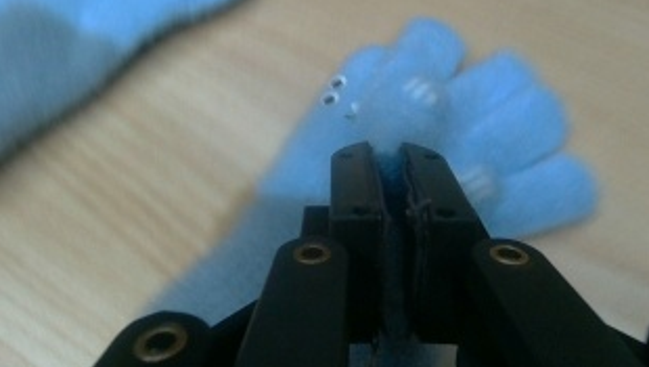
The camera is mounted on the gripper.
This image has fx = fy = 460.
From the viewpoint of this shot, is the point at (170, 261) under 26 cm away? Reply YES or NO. YES
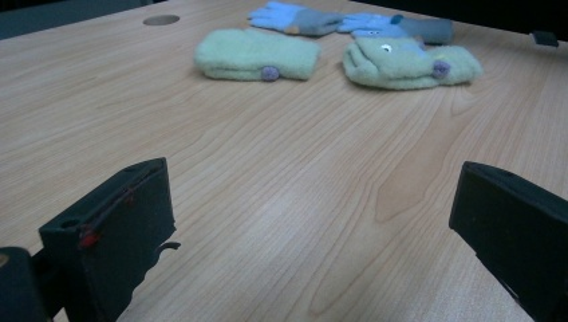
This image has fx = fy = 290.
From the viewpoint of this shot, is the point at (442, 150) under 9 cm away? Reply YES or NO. NO
